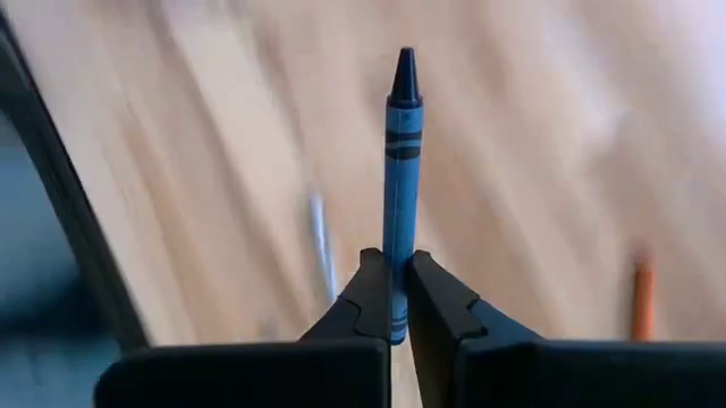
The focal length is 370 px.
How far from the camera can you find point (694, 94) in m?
0.221

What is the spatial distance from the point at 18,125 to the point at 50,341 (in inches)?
5.53

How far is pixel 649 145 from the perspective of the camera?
0.723 feet

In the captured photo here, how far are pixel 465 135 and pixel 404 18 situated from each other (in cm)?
8.4

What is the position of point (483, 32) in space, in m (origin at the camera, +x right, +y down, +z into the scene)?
(0.071, -0.107, 0.229)

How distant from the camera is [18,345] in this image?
230 millimetres

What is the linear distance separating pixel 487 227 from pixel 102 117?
25.4 cm

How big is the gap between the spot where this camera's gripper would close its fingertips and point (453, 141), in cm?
13.6

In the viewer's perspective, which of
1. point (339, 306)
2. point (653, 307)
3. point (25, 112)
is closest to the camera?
point (339, 306)

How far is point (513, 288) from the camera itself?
21.9cm

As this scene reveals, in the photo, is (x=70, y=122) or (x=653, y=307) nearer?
(x=653, y=307)

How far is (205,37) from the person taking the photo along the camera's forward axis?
23.6cm

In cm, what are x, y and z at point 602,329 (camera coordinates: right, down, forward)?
(13.8, 7.4, 21.5)

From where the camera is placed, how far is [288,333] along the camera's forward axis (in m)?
0.223

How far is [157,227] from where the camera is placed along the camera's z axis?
0.230 metres

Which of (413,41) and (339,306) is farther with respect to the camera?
(413,41)

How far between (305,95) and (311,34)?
0.131ft

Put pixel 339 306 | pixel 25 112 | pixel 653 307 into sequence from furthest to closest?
pixel 25 112 → pixel 653 307 → pixel 339 306

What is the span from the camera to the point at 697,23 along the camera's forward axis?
22.3cm

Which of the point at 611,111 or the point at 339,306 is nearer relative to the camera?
the point at 339,306

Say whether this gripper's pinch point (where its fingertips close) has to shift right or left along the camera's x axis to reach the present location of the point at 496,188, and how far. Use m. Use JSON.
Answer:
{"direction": "right", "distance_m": 0.066}

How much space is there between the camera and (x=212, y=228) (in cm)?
22.9

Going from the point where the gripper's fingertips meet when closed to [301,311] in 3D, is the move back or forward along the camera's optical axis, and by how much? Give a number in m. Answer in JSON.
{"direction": "forward", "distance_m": 0.114}

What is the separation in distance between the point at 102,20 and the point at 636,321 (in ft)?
1.263

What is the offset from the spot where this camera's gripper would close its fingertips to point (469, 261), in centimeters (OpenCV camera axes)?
(4.9, 1.6, 11.2)

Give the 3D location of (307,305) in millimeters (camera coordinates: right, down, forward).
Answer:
(-38, 62, 224)

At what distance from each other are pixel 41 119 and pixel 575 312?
0.357 metres
